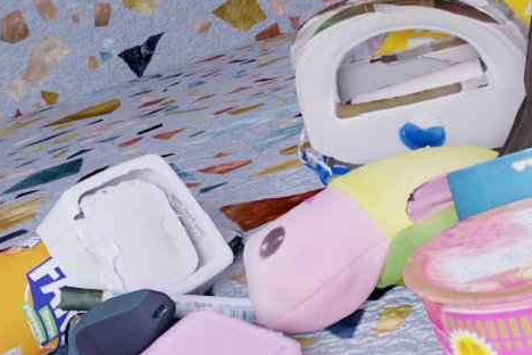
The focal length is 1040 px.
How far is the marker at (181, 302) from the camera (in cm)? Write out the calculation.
Opposite edges: (59, 297), (254, 311)
Actual size across the view: about 12.7 cm
Size in pixels = sqrt((254 - 59)^2 + (311 - 297)^2) = 196 px
Depth = focal length * actual size / size in pixels = 1040 * 12.7 / 196 = 67.4 cm
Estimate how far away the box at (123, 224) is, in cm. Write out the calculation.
Opposite edges: (37, 234), (221, 234)
Actual size across the view: about 12.9 cm
Size in pixels = 221 - 37 = 184 px
Depth = focal length * actual size / size in pixels = 1040 * 12.9 / 184 = 72.9 cm
